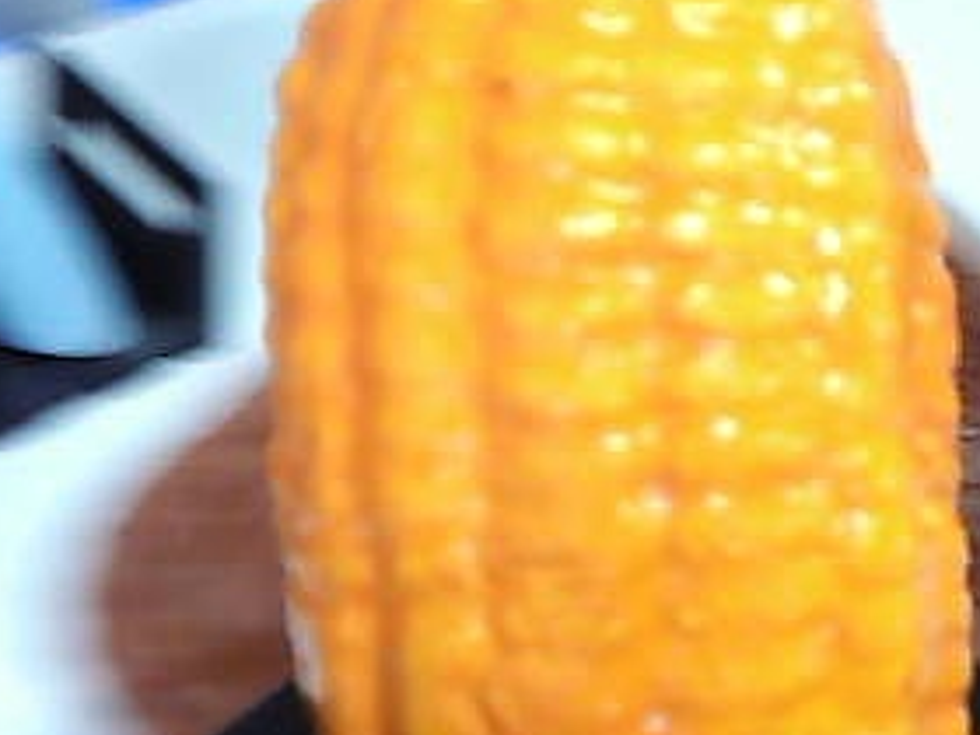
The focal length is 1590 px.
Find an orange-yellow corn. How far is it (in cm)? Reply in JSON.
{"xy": [617, 544], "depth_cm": 9.1}
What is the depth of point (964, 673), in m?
0.105
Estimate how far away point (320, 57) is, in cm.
10.3
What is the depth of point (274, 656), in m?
0.461
